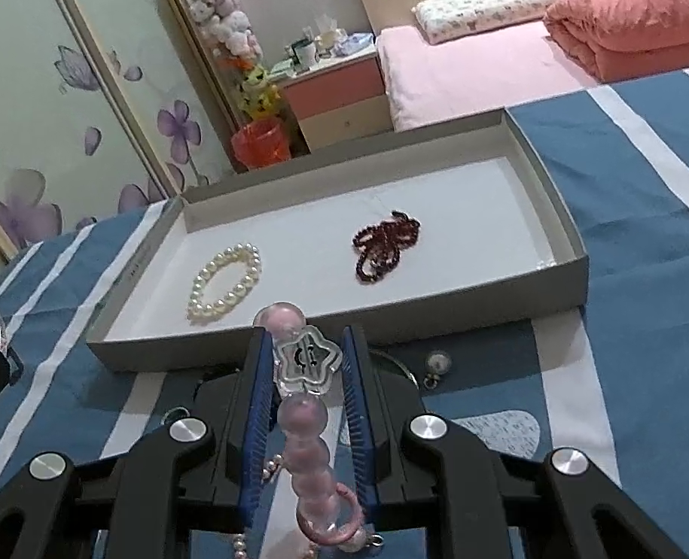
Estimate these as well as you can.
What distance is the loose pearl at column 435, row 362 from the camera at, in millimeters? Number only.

234

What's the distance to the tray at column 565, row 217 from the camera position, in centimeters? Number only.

24.4

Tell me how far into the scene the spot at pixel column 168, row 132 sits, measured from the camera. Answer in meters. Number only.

1.757

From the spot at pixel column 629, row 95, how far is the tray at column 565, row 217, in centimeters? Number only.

24.8

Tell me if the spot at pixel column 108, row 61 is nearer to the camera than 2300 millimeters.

Yes

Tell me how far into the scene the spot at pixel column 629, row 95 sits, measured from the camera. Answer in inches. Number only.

14.7

